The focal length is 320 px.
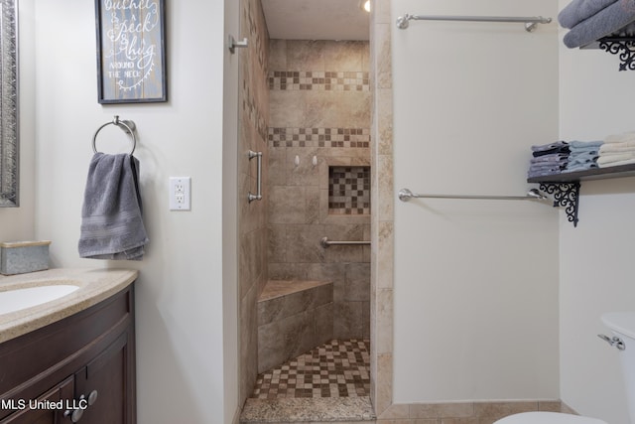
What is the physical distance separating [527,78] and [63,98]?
83.1 inches

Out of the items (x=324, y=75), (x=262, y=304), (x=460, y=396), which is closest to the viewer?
(x=460, y=396)

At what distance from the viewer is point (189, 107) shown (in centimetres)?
129

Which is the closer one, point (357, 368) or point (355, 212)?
point (357, 368)

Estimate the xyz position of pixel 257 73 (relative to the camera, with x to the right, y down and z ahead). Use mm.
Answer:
(-416, -955, 2225)

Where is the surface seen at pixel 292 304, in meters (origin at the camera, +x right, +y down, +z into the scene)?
(-0.19, 0.68, 2.38)

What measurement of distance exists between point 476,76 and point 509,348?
1374 millimetres

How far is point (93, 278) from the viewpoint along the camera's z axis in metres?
1.14

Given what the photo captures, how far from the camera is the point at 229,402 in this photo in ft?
4.57

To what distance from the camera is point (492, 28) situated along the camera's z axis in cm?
162

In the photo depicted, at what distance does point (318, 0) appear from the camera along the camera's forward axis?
7.57 feet

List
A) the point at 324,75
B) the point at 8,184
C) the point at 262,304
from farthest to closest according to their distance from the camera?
the point at 324,75
the point at 262,304
the point at 8,184

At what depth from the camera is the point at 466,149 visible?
5.29 feet

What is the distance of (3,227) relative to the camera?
1178 mm

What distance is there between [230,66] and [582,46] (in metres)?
1.29

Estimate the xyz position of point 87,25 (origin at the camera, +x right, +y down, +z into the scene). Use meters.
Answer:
(-0.92, -0.74, 1.28)

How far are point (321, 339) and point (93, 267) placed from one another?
184 centimetres

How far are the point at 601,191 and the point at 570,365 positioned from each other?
856 millimetres

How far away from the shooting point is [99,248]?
3.84 ft

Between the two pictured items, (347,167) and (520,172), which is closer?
(520,172)

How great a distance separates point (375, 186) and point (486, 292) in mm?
772

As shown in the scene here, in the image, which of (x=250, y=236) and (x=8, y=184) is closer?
(x=8, y=184)

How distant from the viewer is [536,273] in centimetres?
162
